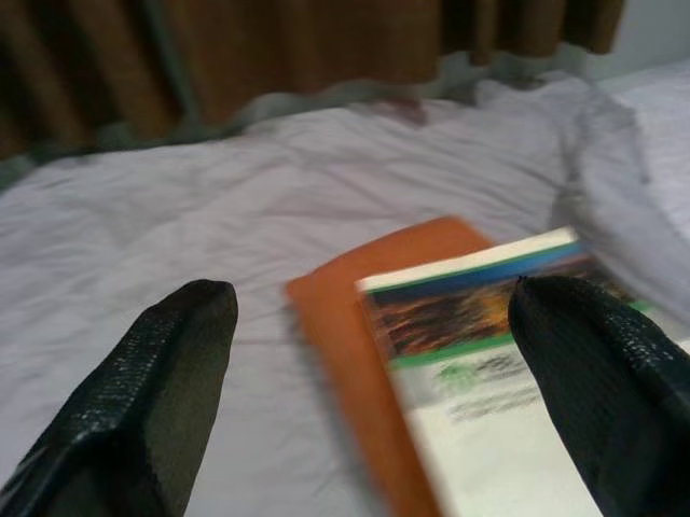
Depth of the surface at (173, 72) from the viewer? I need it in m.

Roughly 0.837 metres.

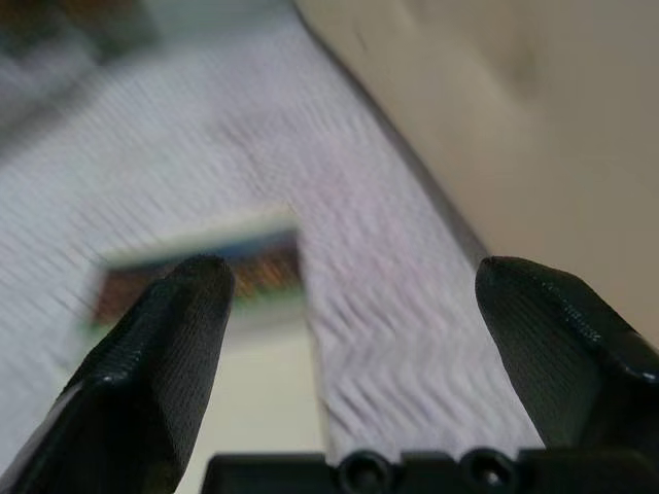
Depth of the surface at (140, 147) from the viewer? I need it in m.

Roughly 0.589 metres.

